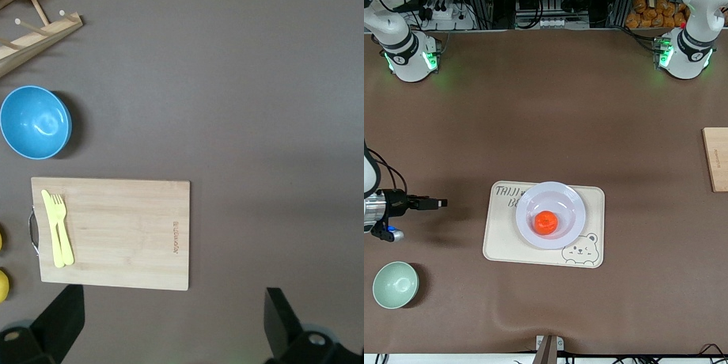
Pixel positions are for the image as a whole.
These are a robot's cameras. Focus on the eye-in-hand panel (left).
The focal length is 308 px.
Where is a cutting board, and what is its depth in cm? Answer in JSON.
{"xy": [129, 233], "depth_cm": 64.2}
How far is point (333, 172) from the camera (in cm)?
59.9
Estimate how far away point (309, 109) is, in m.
0.579
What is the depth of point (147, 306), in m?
0.687
